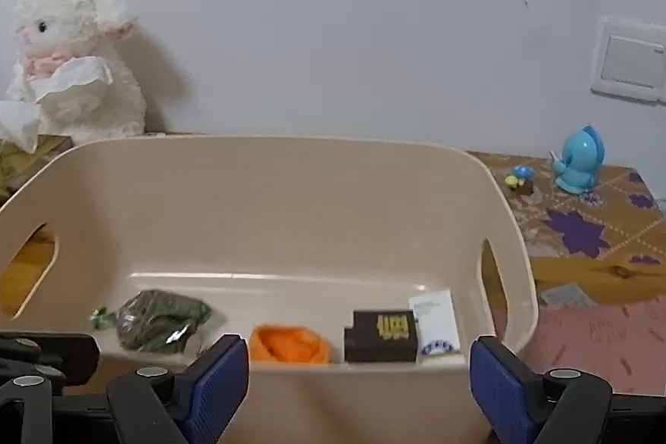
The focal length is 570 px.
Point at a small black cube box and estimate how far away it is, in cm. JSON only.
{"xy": [380, 336], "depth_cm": 34.3}
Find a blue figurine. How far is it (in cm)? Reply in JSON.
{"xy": [583, 154], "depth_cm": 54.1}
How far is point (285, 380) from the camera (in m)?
0.20
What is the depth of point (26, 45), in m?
0.49
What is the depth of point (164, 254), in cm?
41.3
